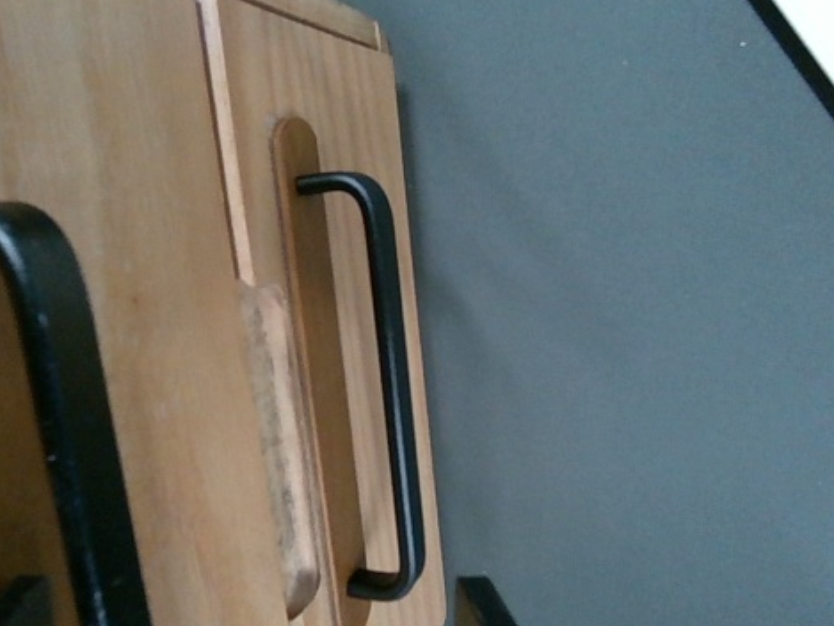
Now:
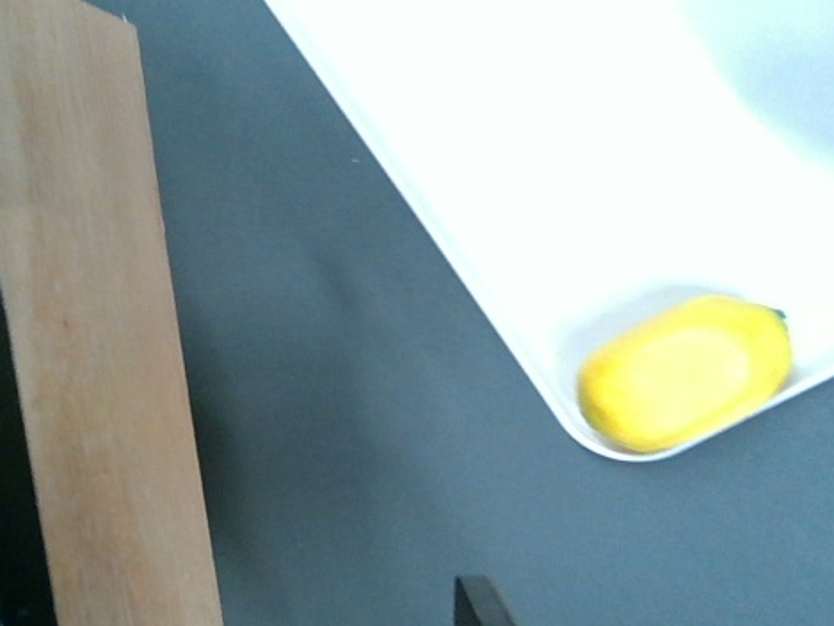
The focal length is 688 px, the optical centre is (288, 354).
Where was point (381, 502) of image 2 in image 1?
[735, 458]
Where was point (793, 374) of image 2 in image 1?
out of view
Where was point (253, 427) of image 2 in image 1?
[562, 368]
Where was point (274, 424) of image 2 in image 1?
[593, 364]
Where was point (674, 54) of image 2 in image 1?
out of view
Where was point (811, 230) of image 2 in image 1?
out of view
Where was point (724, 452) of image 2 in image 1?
out of view
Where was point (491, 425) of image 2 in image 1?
out of view
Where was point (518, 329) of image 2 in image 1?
out of view
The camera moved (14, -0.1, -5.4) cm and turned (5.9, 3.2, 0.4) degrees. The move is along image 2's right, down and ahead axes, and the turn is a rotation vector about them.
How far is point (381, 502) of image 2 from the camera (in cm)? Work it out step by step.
Match in image 1: (735, 458)
Lens distortion: small
With the camera's turn undone = (735, 458) rotated by (-5.9, -3.2, -0.4) degrees = (692, 524)
Shift in x = 692 - 381 = 311 px
Pixels from centre = 692 - 288 = 404 px
Depth = (focal length · move right - pixels from centre · move ahead) / shift = (688 · 14 - 404 · (-5.4)) / 311 = (9632 - (-2181.6)) / 311 = 11813.6 / 311 = 38.0 cm
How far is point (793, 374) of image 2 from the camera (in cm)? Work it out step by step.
Match in image 1: out of view, so can't triangulate
Depth by eye ≈ 28.2 cm
